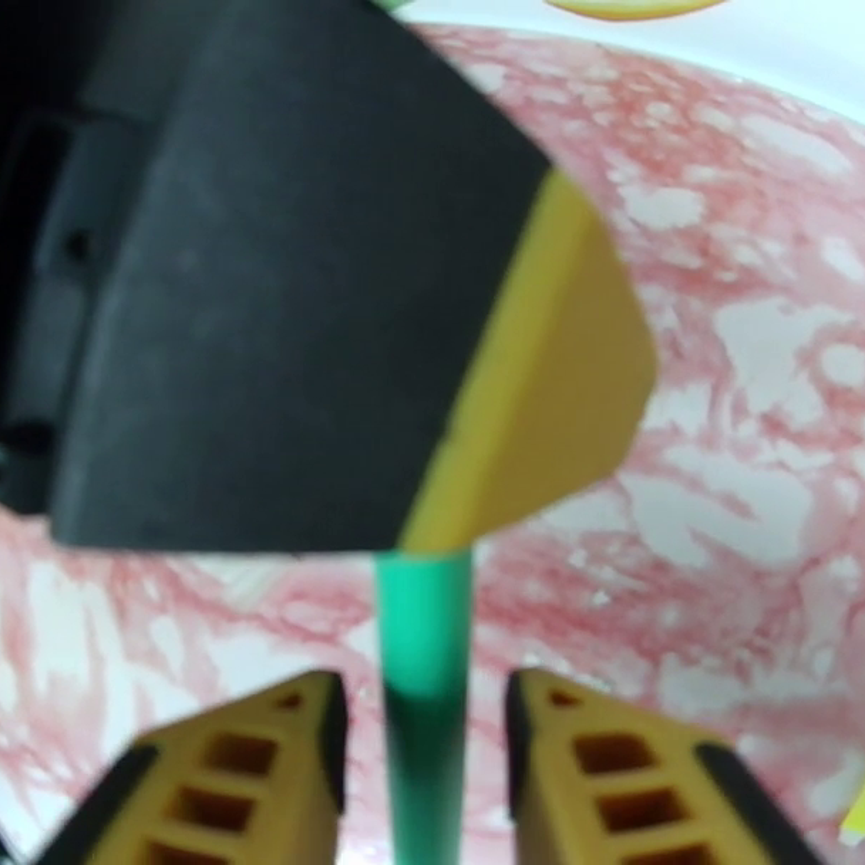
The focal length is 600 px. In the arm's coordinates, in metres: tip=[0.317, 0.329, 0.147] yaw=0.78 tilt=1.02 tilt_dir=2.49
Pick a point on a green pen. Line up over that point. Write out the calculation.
Green pen: pixel (424, 640)
Going straight down, the gripper lands at: (445, 704)
Gap right in the picture ≈ 0.000 m
Gap up in the picture ≈ 0.010 m
Picture right, in the arm's axes = (cos(yaw), sin(yaw)) = (cos(0.78), sin(0.78)) = (0.711, 0.703)
Picture up, in the arm's axes = (-sin(yaw), cos(yaw)) = (-0.703, 0.711)
Move = gap right · picture right + gap up · picture up = 0.000 · (0.711, 0.703) + 0.010 · (-0.703, 0.711) = (-0.007, 0.007) m
Target = tip + move = (0.317, 0.329) + (-0.007, 0.007) = (0.310, 0.336) m
Length of the move = √((-0.007)² + 0.007²) = 0.010 m
Lined up already (within 0.02 m)? 0.010 < 0.02, so yes
